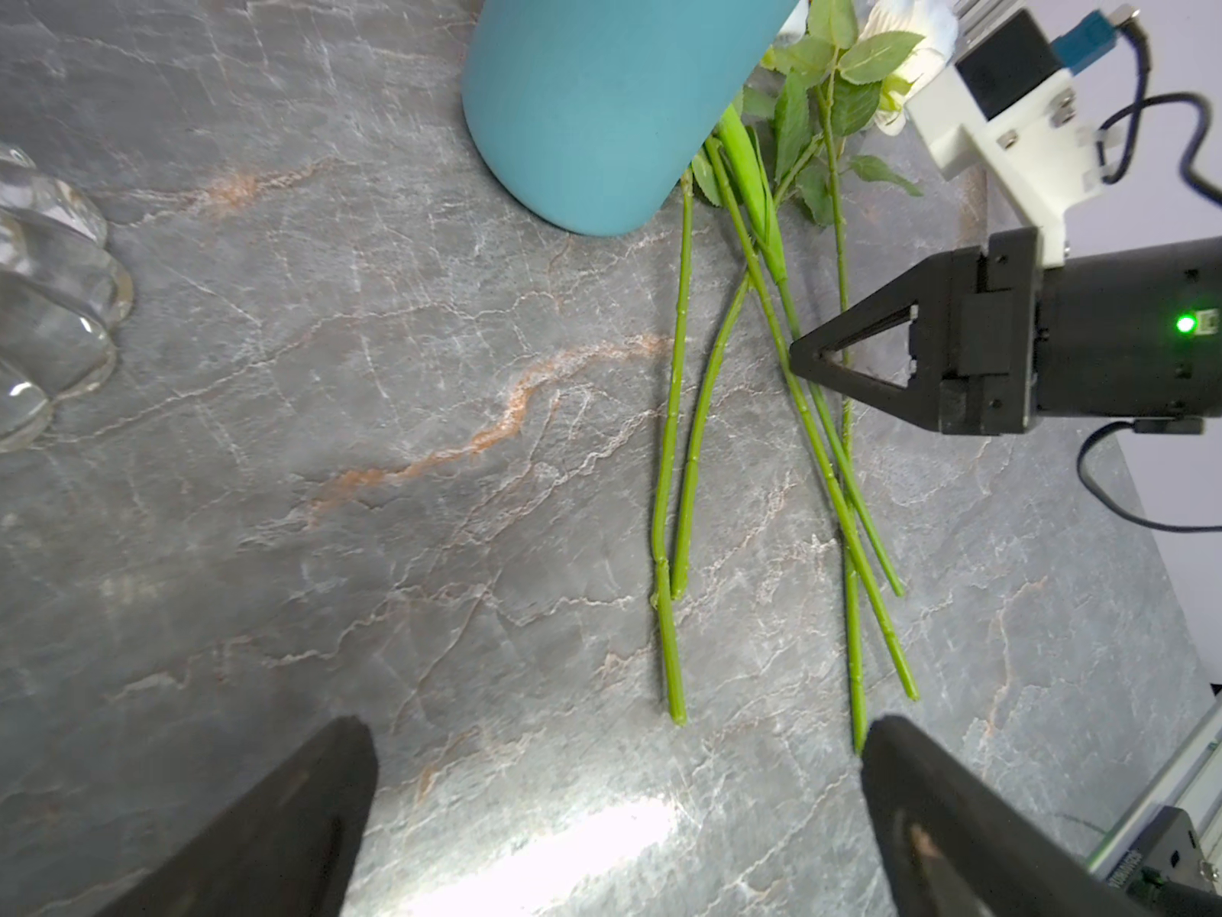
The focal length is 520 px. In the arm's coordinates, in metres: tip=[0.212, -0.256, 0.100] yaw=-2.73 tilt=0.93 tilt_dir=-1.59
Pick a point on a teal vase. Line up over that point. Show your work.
Teal vase: at (600, 87)
Spot straight below the gripper: (478, 703)
Error right in the picture: about 0.006 m
Error up in the picture: about 0.183 m
Picture right, in the arm's axes = (cos(yaw), sin(yaw)) = (cos(-2.73), sin(-2.73)) = (-0.916, -0.400)
Picture up, in the arm's axes = (-sin(yaw), cos(yaw)) = (0.400, -0.916)
Move = error right * picture right + error up * picture up = 0.006 * (-0.916, -0.400) + 0.183 * (0.400, -0.916) = (0.068, -0.170) m
Target = tip + move = (0.212, -0.256) + (0.068, -0.170) = (0.280, -0.426) m
Length of the move = sqrt(0.068^2 + (-0.170)^2) = 0.183 m
Already lined up (within 0.02 m)? 0.183 >= 0.02, so no
